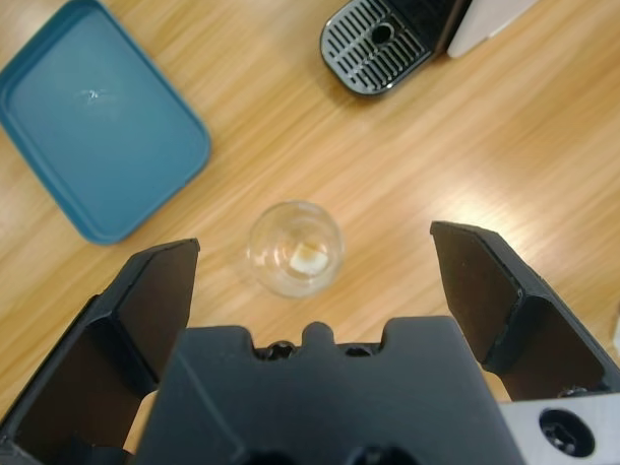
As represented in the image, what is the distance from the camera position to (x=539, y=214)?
0.894ft

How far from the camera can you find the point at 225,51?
317 millimetres

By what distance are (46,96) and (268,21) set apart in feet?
0.82

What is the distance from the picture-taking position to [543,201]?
27.3 cm

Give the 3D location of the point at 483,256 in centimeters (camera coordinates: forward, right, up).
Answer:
(8.6, 5.1, -0.7)

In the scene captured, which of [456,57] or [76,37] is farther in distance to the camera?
[76,37]

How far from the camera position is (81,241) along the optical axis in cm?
32.5

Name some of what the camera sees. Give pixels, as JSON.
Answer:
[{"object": "glass", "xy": [293, 249]}]

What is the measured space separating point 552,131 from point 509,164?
4.9cm

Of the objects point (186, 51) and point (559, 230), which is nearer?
point (559, 230)

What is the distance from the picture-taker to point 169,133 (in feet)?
1.04

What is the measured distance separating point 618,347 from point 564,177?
0.17 meters

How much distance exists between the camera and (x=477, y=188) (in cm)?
28.1

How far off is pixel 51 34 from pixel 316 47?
286 millimetres

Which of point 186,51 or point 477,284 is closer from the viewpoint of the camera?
point 477,284

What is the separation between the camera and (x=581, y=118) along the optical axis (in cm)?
27.3

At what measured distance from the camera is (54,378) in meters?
0.06

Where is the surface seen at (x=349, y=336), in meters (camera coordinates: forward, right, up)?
(0.287, 0.038, -0.102)
